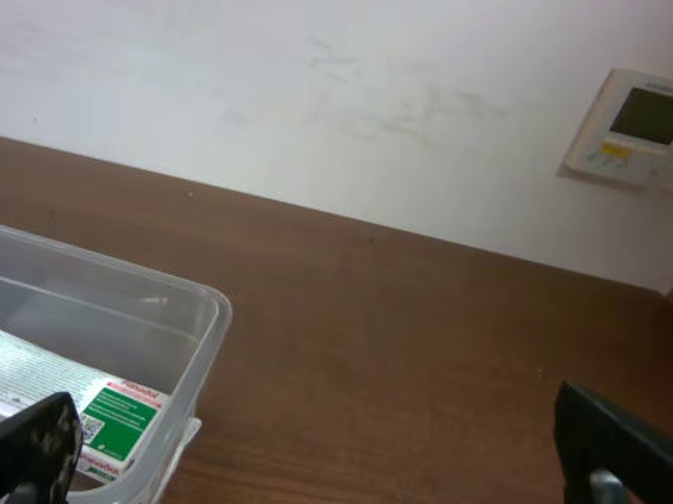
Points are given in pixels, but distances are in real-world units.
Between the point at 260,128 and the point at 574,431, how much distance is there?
21.79 inches

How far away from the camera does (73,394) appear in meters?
0.237

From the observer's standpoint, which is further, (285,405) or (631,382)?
(631,382)

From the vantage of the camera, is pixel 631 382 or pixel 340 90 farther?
pixel 340 90

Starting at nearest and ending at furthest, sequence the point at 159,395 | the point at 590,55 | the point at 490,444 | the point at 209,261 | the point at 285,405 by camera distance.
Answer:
1. the point at 159,395
2. the point at 285,405
3. the point at 490,444
4. the point at 209,261
5. the point at 590,55

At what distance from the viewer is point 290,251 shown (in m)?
0.517

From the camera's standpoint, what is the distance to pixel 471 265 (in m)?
0.618

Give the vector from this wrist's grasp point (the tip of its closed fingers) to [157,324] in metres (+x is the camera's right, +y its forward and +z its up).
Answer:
(-0.093, 0.155, -0.006)

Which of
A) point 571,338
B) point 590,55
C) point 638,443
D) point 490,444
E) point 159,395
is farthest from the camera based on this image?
point 590,55

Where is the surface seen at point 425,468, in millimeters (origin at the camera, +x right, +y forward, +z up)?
(59, 309, -145)

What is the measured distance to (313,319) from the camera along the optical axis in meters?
0.416

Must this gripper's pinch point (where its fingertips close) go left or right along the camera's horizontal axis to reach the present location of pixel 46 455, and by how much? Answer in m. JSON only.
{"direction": "left", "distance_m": 0.042}

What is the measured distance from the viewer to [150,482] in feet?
0.495

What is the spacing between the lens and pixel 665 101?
1.942 feet

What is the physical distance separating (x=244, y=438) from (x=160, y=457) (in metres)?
0.136

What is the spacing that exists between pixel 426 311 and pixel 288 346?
176mm

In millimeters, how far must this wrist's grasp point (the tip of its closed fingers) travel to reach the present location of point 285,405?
237

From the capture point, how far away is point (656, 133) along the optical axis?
2.003 feet

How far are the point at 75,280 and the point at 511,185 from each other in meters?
0.555

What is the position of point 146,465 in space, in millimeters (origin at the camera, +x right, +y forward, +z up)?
(-66, 152, -74)

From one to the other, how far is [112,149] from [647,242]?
0.760 m

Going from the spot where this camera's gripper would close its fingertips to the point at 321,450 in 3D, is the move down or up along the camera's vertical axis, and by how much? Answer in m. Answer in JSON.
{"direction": "down", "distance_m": 0.094}

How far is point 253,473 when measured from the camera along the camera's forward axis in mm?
266

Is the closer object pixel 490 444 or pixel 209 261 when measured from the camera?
pixel 490 444

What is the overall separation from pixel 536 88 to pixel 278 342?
0.452 metres

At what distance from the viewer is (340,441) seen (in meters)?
0.305

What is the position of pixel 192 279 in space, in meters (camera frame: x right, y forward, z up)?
(-0.136, 0.419, -0.026)
